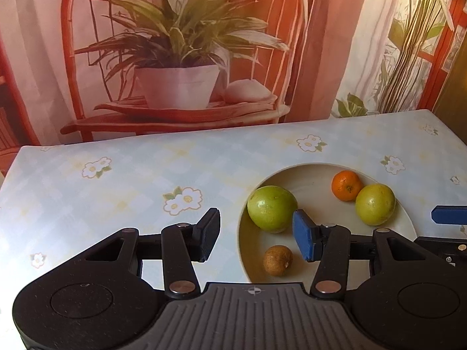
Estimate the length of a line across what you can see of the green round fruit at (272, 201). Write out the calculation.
True span ≈ 4.3 cm
Edge pixels: (262, 229), (279, 186)
Span in the image = √((279 - 262)² + (229 - 186)²) = 46 px
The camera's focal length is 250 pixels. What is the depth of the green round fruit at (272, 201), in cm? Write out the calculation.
Distance from the camera = focal length × true span / span in the image = 250 × 4.3 / 46 = 23.4 cm
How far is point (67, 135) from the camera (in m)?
0.392
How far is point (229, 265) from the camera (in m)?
0.218
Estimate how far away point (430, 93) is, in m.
0.562
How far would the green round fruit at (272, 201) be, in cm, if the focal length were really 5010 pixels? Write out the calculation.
Distance from the camera = focal length × true span / span in the image = 5010 × 4.3 / 46 = 468.3 cm
